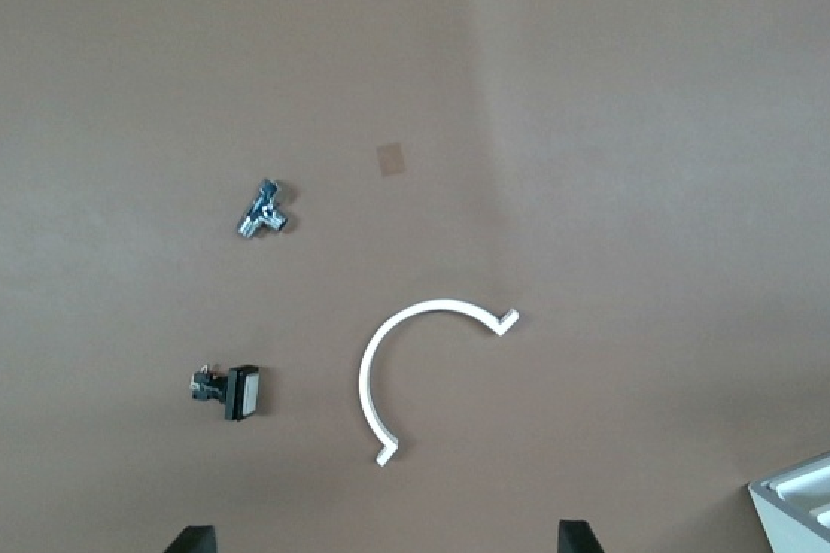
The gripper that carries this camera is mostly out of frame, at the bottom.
is it lined up with the curved white plastic clip within 4 centimetres or not
(Y/N) N
Does the TCP fall short of the curved white plastic clip after 59 centimetres along its heading? (Y/N) N
